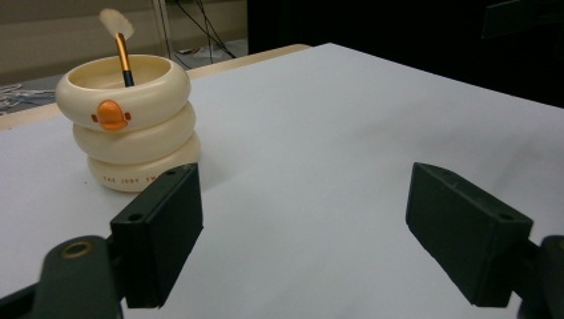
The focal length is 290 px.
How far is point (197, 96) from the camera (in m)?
0.43
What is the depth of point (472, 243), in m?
0.07
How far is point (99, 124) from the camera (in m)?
0.21
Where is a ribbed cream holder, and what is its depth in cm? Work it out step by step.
Position in the image: (133, 133)
Edges: (78, 144), (190, 89)
Size in pixels = sqrt((190 - 78)**2 + (144 - 89)**2) = 125 px
Physical size ~ 10.1 cm
Depth = focal length * physical size / size in pixels = 290 * 10.1 / 125 = 23.4 cm
